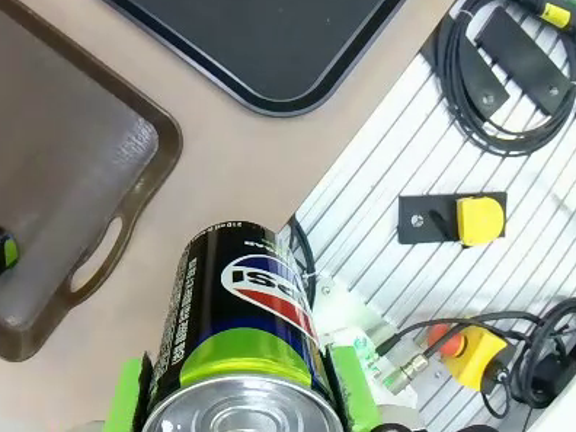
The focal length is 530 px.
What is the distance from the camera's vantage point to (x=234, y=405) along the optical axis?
10.9cm

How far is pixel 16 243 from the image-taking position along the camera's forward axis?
44.8 cm

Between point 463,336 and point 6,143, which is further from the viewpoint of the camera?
point 463,336

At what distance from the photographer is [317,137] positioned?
1.547 ft

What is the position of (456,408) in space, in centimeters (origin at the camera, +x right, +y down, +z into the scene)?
(25.3, 28.0, 71.9)

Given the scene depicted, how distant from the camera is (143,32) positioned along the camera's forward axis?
430 millimetres

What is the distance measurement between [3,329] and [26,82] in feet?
0.796

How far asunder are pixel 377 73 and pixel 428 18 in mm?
77

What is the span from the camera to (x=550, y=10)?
0.594m

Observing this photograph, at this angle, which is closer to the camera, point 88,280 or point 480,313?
point 88,280

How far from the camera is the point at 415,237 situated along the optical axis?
2.120ft

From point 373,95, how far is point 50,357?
15.88 inches

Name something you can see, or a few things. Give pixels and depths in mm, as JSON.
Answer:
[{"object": "dark soda can", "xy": [239, 358], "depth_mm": 111}]

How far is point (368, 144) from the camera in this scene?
24.99 inches

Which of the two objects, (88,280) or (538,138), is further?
(538,138)

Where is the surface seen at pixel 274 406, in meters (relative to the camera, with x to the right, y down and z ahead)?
(-0.002, 0.042, 0.110)

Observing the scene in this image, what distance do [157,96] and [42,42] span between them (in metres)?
0.118

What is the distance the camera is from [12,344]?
0.457 metres
